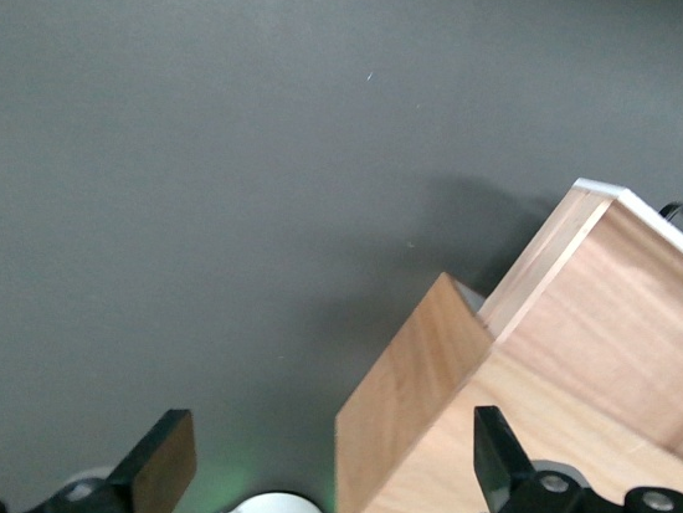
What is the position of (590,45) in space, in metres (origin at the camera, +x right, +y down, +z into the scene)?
(0.283, -0.240, 0.530)

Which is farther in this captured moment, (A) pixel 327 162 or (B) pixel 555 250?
(A) pixel 327 162

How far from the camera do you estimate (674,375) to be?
0.524 meters

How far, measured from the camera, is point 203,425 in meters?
0.686

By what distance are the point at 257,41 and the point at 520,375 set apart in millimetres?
438

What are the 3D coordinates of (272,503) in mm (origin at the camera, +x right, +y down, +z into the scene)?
(-100, 361, 704)

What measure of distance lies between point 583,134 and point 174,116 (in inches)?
18.88

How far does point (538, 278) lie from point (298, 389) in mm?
371

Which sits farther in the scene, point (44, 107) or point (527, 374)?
point (44, 107)

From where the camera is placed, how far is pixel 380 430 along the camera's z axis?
0.530 m

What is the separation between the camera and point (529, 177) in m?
0.577

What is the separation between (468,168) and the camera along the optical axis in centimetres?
57.4

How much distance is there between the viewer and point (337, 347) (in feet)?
2.127

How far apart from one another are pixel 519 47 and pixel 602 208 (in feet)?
0.738

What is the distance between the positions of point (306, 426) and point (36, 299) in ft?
1.278

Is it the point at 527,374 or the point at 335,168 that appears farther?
the point at 335,168

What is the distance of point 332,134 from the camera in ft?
1.843

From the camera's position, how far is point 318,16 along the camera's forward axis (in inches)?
20.58

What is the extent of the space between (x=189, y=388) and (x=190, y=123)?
351 millimetres

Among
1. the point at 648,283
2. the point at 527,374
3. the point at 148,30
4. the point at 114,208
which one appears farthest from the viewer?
the point at 114,208

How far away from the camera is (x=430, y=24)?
20.64 inches

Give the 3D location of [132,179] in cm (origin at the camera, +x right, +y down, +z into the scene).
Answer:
(-24.6, -9.1, 57.8)

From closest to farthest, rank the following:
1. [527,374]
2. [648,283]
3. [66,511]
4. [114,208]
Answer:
[66,511]
[527,374]
[648,283]
[114,208]
